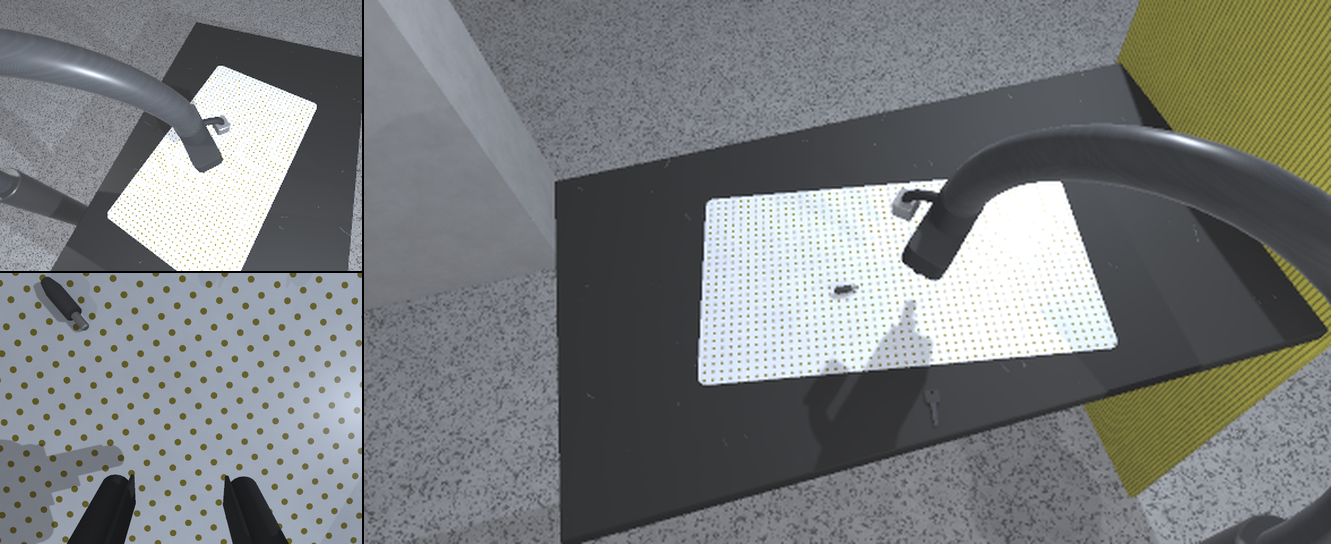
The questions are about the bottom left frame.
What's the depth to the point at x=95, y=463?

It's roughly 145 mm from the lens.

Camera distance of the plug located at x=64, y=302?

The camera is 130 mm from the plug located at x=64, y=302.

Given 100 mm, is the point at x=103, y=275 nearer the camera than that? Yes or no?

No

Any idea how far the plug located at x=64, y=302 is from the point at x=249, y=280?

Approximately 113 mm.

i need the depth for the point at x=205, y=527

148 mm.

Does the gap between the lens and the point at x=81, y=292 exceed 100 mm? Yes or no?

Yes

